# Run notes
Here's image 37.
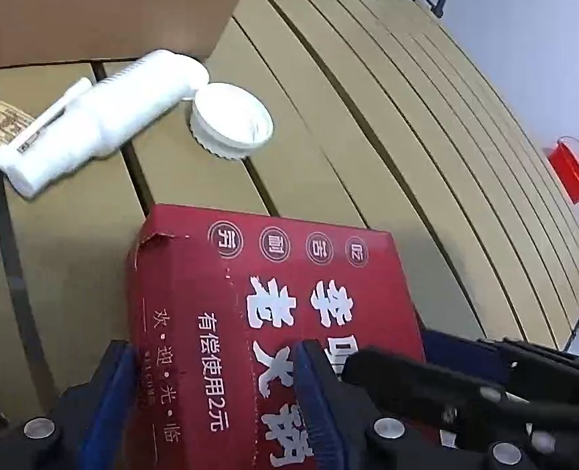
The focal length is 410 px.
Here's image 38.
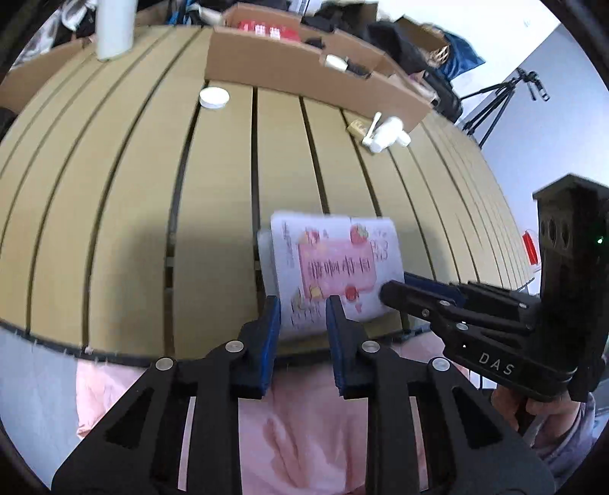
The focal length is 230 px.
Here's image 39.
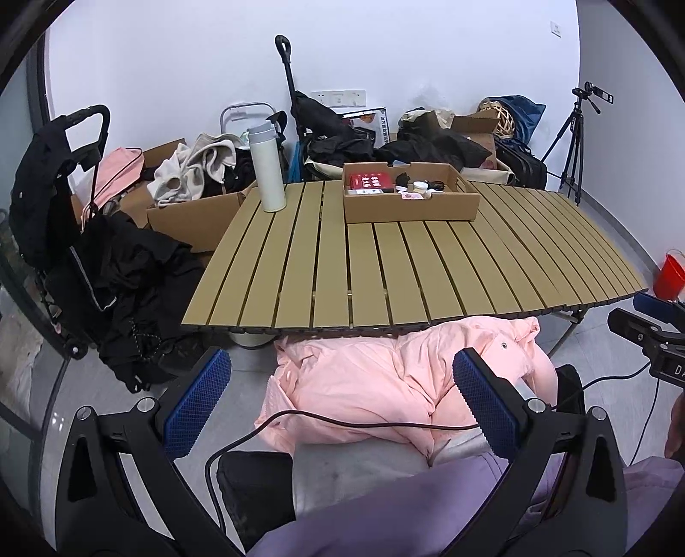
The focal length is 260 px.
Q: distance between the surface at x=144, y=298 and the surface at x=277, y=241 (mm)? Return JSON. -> {"result_mm": 486}
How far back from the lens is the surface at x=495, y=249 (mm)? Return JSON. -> {"result_mm": 488}
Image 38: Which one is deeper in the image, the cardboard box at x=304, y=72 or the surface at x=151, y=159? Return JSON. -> {"result": "cardboard box at x=304, y=72"}
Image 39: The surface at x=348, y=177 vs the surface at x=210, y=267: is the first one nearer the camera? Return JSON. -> {"result": false}
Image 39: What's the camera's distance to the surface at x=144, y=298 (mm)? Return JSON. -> {"result_mm": 629}
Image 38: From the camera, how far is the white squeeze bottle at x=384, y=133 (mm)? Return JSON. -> {"result_mm": 247}
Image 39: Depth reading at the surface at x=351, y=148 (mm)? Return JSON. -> {"result_mm": 844}
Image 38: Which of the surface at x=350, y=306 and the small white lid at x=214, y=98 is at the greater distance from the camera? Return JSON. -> {"result": "small white lid at x=214, y=98"}
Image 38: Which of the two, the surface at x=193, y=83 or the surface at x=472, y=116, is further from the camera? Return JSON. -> {"result": "surface at x=472, y=116"}
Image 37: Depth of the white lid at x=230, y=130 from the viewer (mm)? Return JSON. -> {"result_mm": 183}
